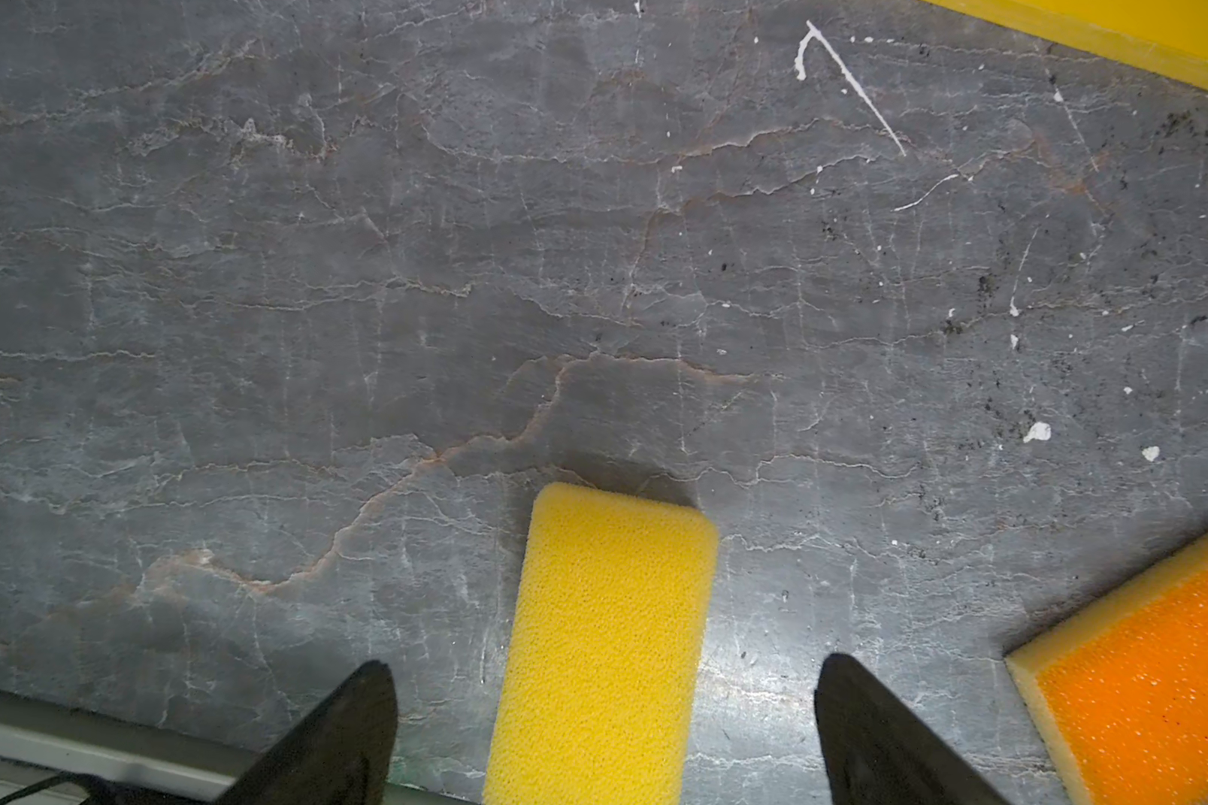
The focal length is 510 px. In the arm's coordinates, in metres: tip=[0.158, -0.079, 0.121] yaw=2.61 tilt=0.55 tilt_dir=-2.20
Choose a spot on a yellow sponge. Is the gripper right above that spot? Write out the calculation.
Yellow sponge: at (590, 733)
Where the gripper would land: (587, 581)
Error right in the picture ≈ 0.001 m
Error up in the picture ≈ -0.049 m
Picture right, in the arm's axes = (cos(yaw), sin(yaw)) = (cos(2.61), sin(2.61)) = (-0.862, 0.507)
Picture up, in the arm's axes = (-sin(yaw), cos(yaw)) = (-0.507, -0.862)
Move = error right × picture right + error up × picture up = 0.001 × (-0.862, 0.507) + (-0.049) × (-0.507, -0.862) = (0.024, 0.043) m
Target = tip + move = (0.158, -0.079) + (0.024, 0.043) = (0.182, -0.036) m
Length of the move = √(0.024² + 0.043²) = 0.049 m
Lined up (within 0.02 m)? 0.049 ≥ 0.02, so no
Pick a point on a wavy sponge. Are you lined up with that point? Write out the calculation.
Wavy sponge: at (1176, 685)
Where the gripper would land: (587, 581)
Error right in the picture ≈ 0.227 m
Error up in the picture ≈ -0.041 m
Picture right, in the arm's axes = (cos(yaw), sin(yaw)) = (cos(2.61), sin(2.61)) = (-0.862, 0.507)
Picture up, in the arm's axes = (-sin(yaw), cos(yaw)) = (-0.507, -0.862)
Move = error right × picture right + error up × picture up = 0.227 × (-0.862, 0.507) + (-0.041) × (-0.507, -0.862) = (-0.175, 0.150) m
Target = tip + move = (0.158, -0.079) + (-0.175, 0.150) = (-0.017, 0.071) m
Length of the move = √((-0.175)² + 0.150²) = 0.230 m
Lined up (within 0.02 m)? 0.230 ≥ 0.02, so no
